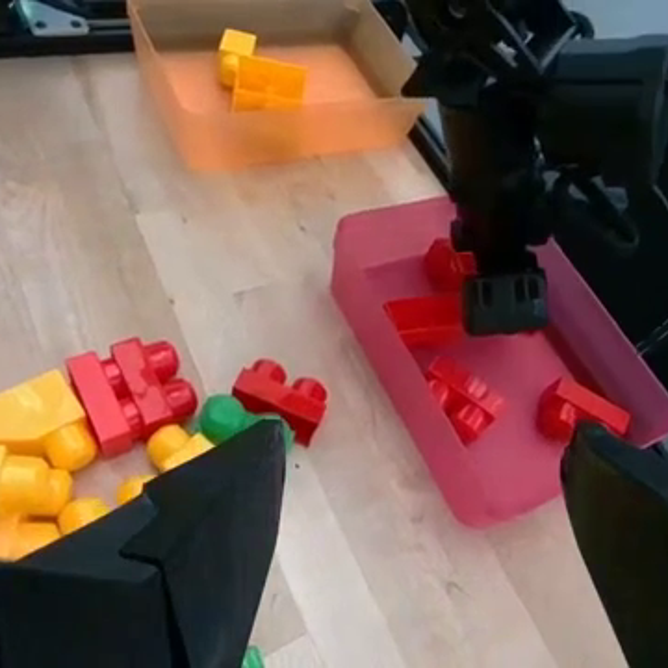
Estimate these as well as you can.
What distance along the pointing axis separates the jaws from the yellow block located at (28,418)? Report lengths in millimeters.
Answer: ~222 mm.
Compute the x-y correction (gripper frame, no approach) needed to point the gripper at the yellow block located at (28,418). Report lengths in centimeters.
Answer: Left 21.7 cm; down 11.5 cm.
